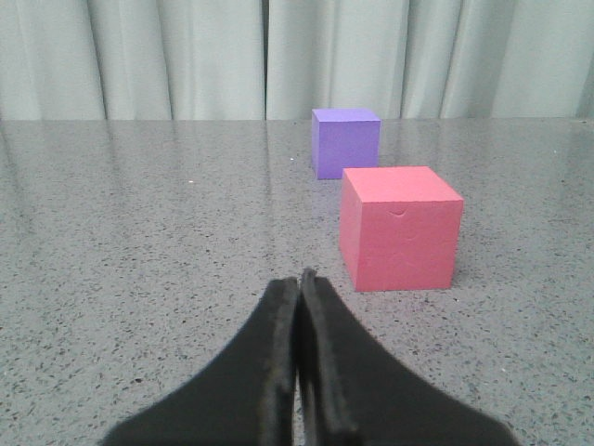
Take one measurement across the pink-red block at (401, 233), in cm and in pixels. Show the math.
Actual size ≈ 8.3 cm
Opposite edges: (401, 166), (401, 289)
Size in pixels = 289 - 166 = 123 px
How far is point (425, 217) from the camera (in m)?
0.26
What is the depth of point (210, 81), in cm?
68.8
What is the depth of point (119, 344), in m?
0.24
